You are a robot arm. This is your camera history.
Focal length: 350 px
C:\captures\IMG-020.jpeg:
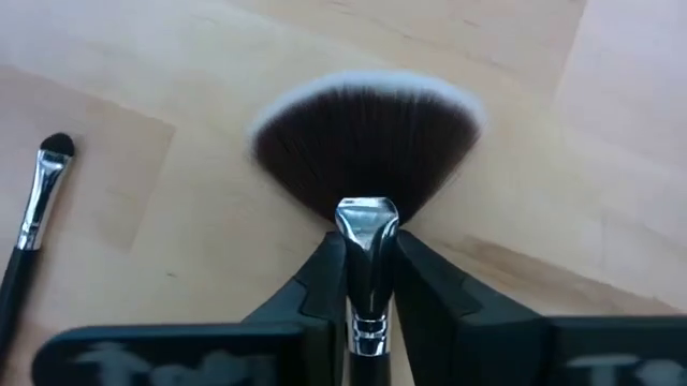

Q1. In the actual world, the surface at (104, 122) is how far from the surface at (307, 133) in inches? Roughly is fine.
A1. 3 inches.

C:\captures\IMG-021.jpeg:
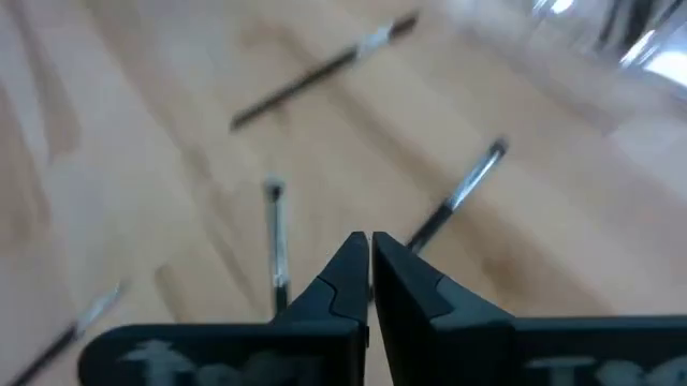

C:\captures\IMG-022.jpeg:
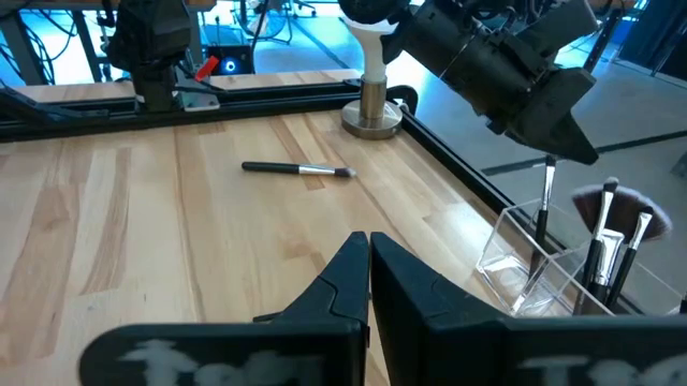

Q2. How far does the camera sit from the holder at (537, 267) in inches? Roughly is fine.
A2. 12 inches.

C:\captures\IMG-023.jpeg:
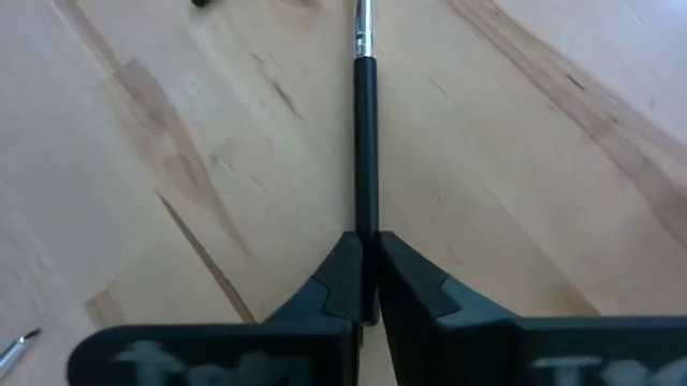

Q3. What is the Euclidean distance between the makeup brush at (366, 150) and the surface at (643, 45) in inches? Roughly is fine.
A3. 3 inches.

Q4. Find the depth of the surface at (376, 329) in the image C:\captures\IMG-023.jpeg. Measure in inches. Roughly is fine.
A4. 4 inches.

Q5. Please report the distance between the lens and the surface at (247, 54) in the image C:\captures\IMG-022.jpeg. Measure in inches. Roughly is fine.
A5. 80 inches.

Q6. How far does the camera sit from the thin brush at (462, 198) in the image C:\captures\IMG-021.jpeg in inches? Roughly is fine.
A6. 8 inches.

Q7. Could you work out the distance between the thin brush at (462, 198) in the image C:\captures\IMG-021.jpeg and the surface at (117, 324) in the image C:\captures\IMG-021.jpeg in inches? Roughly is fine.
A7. 9 inches.

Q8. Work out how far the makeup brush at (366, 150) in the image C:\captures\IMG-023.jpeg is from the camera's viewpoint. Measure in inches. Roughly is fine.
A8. 4 inches.

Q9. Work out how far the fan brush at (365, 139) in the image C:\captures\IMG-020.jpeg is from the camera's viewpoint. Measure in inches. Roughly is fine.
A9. 4 inches.

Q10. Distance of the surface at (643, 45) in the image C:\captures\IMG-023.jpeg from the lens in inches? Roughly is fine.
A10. 4 inches.

